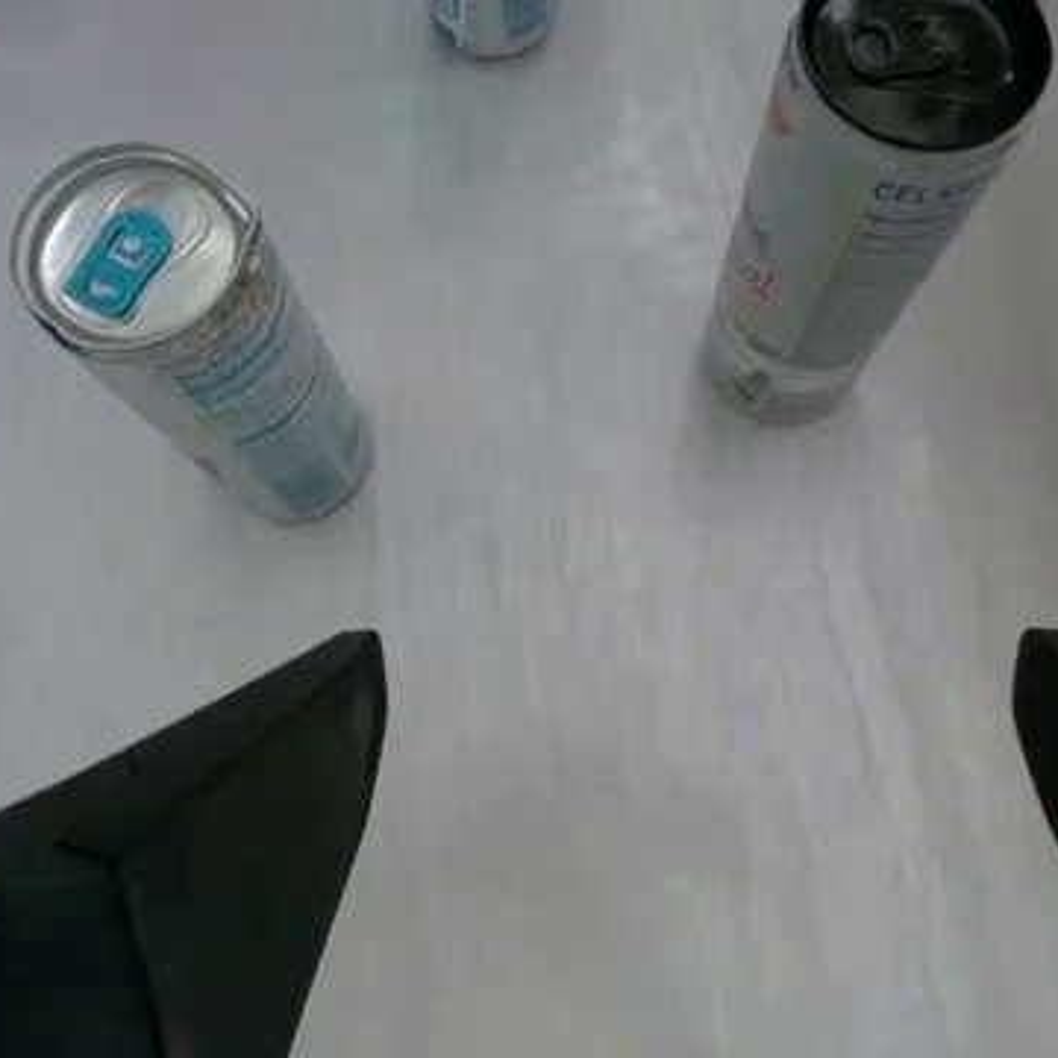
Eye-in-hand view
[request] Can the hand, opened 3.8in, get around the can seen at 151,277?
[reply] Yes.
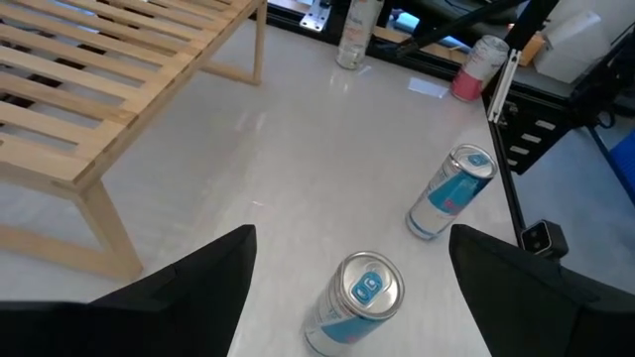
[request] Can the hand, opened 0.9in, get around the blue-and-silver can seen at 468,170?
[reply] No.
